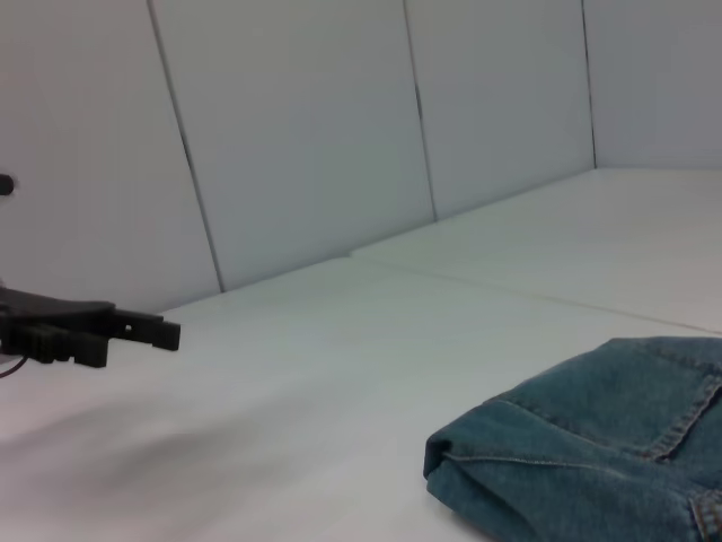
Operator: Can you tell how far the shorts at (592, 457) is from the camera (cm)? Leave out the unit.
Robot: 35.5
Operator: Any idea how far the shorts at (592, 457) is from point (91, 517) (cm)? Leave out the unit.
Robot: 32.3
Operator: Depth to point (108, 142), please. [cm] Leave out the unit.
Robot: 86.5
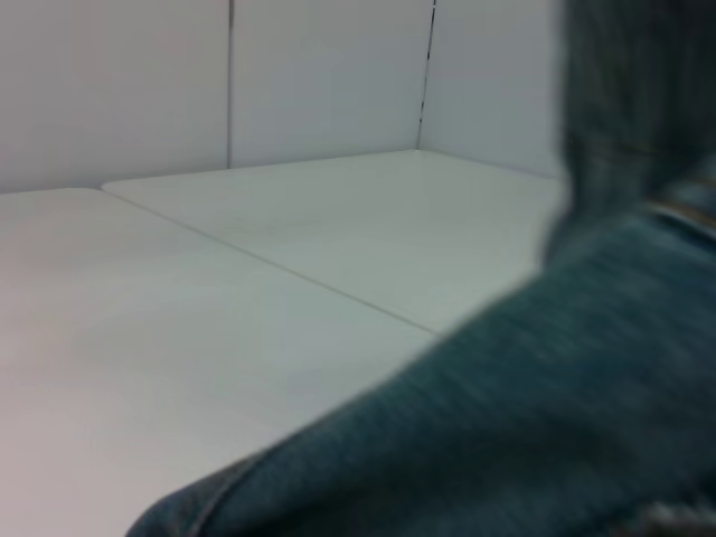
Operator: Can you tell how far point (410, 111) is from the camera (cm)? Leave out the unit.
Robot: 110.1
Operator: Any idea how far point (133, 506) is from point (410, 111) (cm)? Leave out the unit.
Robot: 91.8
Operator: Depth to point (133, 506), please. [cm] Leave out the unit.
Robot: 27.0
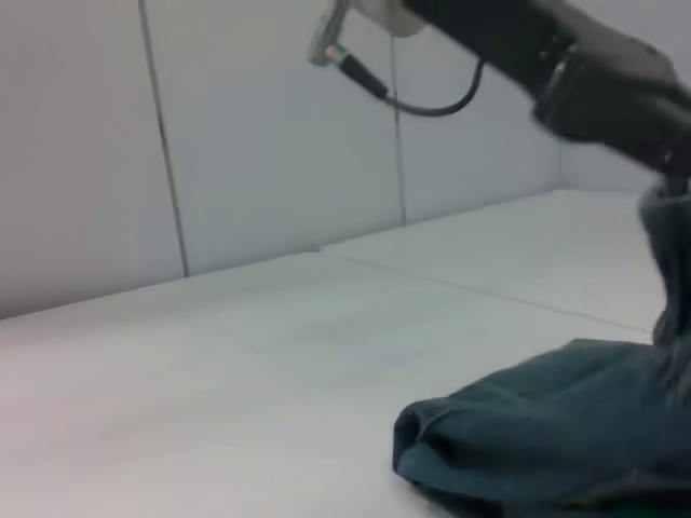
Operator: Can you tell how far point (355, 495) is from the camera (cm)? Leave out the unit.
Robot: 35.9
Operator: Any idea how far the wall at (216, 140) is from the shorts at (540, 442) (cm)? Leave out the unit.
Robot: 68.2
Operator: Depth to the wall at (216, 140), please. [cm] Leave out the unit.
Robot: 90.8
